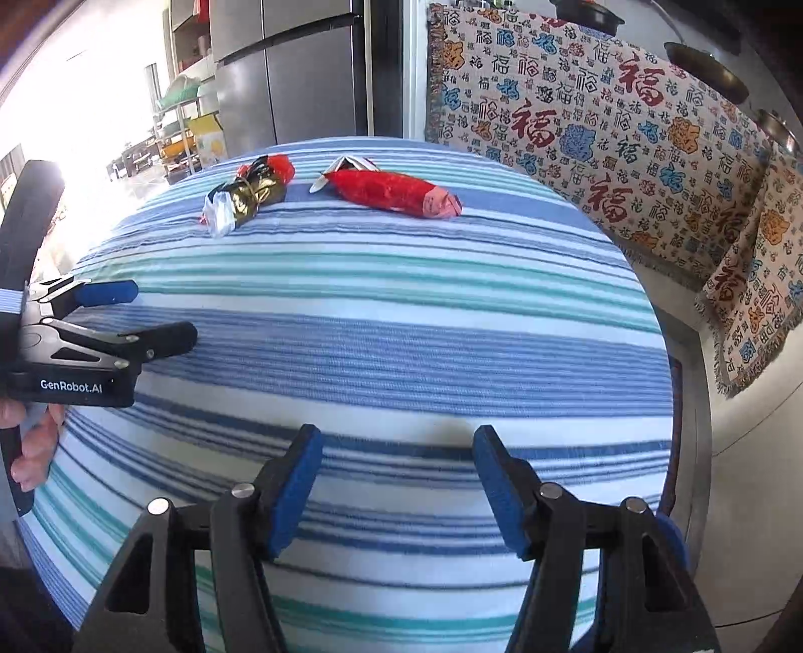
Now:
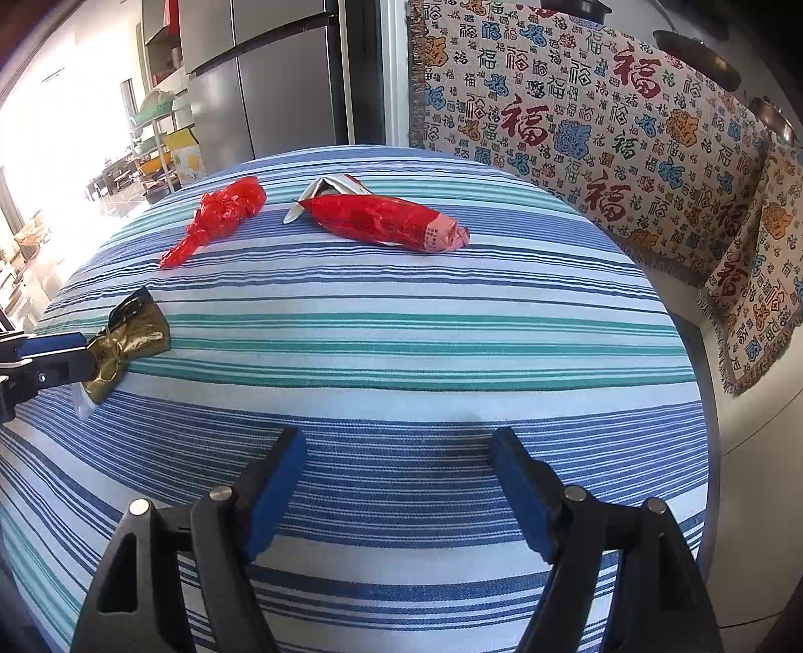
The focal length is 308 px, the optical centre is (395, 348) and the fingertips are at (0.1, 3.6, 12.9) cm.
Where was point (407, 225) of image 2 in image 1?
[409, 194]
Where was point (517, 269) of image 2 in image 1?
[498, 234]
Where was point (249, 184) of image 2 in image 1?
[280, 159]
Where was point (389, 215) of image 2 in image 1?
[396, 186]
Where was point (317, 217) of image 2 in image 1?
[338, 187]
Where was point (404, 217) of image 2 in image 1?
[407, 188]
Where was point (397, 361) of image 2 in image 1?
[395, 302]
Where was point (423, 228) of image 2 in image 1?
[422, 196]
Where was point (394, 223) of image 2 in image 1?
[400, 193]
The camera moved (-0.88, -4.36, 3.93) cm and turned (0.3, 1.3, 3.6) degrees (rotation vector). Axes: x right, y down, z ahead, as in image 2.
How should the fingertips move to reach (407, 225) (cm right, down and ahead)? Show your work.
Same point in image 1: (409, 194)
Lens distortion: too large to triangulate
Depth ≈ 18.6 cm
Right of the camera ≈ 0.8 cm
Down from the camera ≈ -7.9 cm
Offset = (right, down, depth) - fingertips = (0.8, -7.9, 18.6) - (0.1, 3.6, 12.9) = (0.7, -11.5, 5.7) cm
Would the fingertips close on that exact spot? no
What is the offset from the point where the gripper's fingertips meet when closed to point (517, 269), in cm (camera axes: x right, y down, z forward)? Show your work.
Same point in image 1: (498, 234)
Lens distortion: too large to triangulate
Depth ≈ 19.2 cm
Right of the camera ≈ 8.2 cm
Down from the camera ≈ -5.3 cm
Offset = (right, down, depth) - fingertips = (8.2, -5.3, 19.2) - (0.1, 3.6, 12.9) = (8.1, -8.9, 6.3) cm
Would the fingertips close on that exact spot? no
